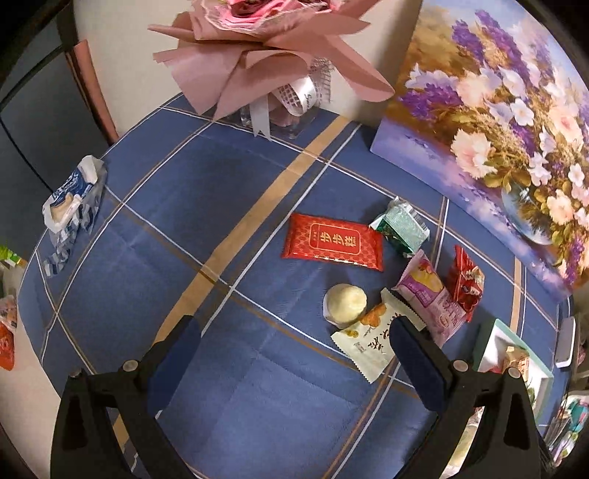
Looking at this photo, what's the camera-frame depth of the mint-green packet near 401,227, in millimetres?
251 mm
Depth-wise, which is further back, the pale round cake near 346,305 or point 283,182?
point 283,182
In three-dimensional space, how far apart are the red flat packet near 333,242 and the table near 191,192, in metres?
0.206 m
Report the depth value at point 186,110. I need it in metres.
0.385 m
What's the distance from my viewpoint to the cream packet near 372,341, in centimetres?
20.4 cm
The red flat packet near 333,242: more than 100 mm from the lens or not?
yes
